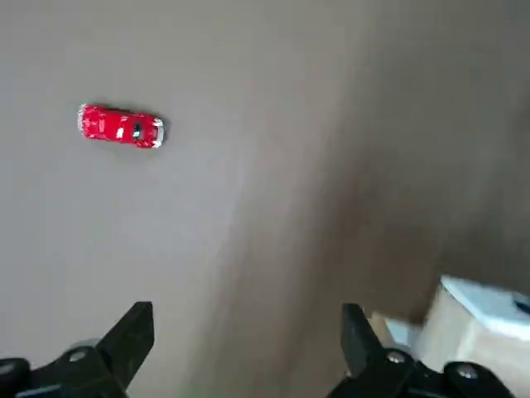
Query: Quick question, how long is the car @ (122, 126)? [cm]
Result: ~11.9 centimeters.
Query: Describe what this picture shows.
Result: A red toy car sits on a plain greyish surface, with two black gripper fingers at the bottom and a pale boxy object partly visible in the lower right corner.
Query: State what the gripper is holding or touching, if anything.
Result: The gripper is open and doesn't appear to be holding anything.
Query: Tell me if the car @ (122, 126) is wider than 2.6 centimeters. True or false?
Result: True.
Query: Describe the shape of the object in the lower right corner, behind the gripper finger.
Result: boxy, with straight edges
